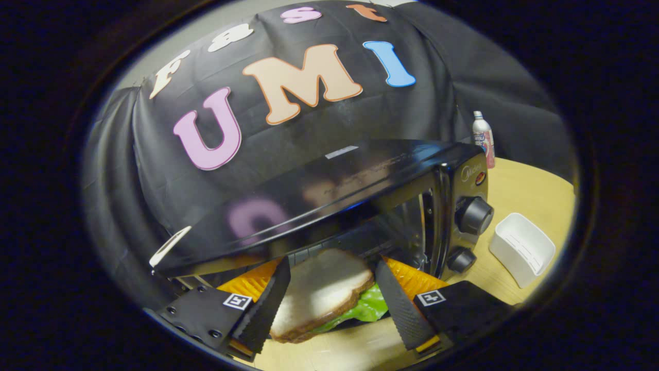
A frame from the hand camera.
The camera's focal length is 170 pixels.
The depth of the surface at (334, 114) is 50.7 centimetres.
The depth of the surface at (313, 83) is 44.7 centimetres.
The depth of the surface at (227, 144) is 46.2 centimetres.
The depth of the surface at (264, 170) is 52.5 centimetres.
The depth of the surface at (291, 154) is 52.6 centimetres.
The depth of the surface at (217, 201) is 52.1 centimetres.
